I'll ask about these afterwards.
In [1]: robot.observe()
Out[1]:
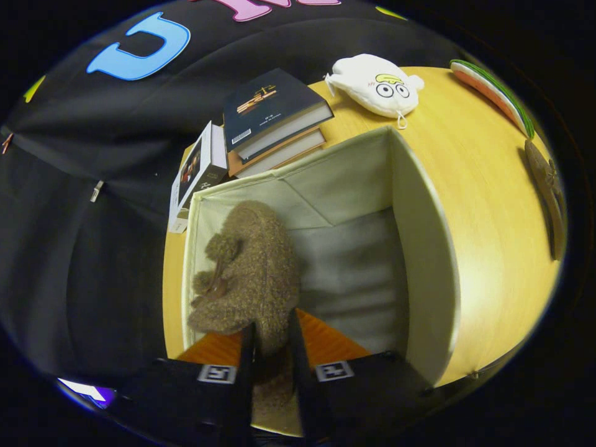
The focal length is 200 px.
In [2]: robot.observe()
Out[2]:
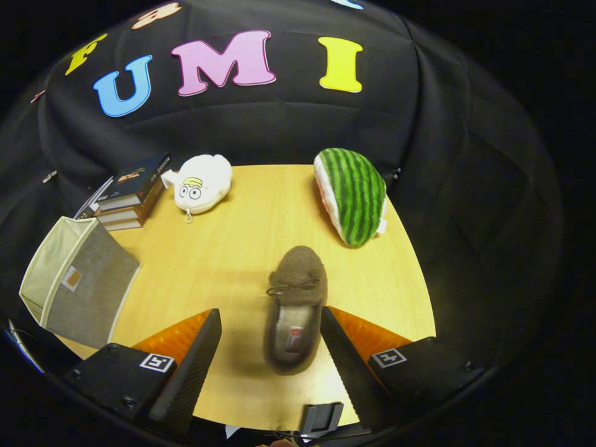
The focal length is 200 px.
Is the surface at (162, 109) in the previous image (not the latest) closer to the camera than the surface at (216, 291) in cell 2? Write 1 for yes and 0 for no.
0
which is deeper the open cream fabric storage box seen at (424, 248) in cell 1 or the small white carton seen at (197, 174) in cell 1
the small white carton
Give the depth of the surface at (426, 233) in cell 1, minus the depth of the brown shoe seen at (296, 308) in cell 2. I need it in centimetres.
-12.5 cm
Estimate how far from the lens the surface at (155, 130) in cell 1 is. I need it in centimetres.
53.9 cm
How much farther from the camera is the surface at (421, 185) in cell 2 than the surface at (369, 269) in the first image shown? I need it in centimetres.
56.1 cm
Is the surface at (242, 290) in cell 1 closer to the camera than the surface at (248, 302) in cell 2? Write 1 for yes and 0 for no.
1
